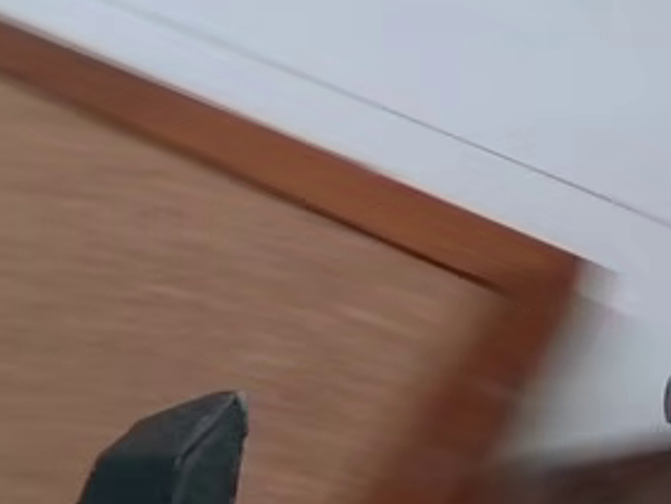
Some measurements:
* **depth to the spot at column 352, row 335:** 18.3 cm
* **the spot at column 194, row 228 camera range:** 20.4 cm
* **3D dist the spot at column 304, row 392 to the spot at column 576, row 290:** 6.2 cm
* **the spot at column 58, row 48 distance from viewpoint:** 24.5 cm
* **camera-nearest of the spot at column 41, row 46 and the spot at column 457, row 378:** the spot at column 457, row 378
